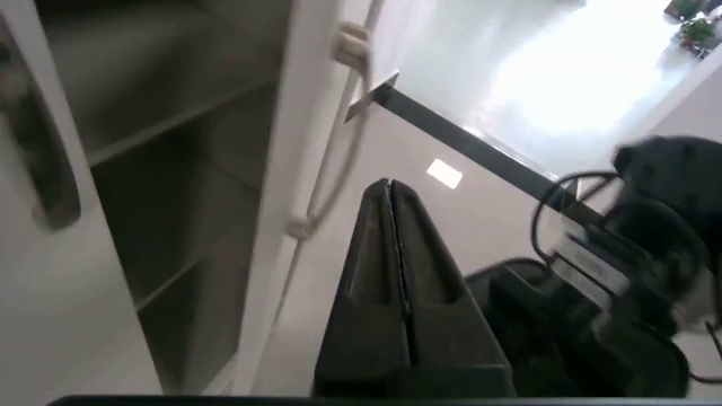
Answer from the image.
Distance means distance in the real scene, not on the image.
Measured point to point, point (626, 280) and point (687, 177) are 9 cm apart.
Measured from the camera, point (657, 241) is 23 cm away.
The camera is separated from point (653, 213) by 23 cm.
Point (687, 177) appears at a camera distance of 23 cm.
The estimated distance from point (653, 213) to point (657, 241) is 2 cm.
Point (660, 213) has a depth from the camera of 23 cm.
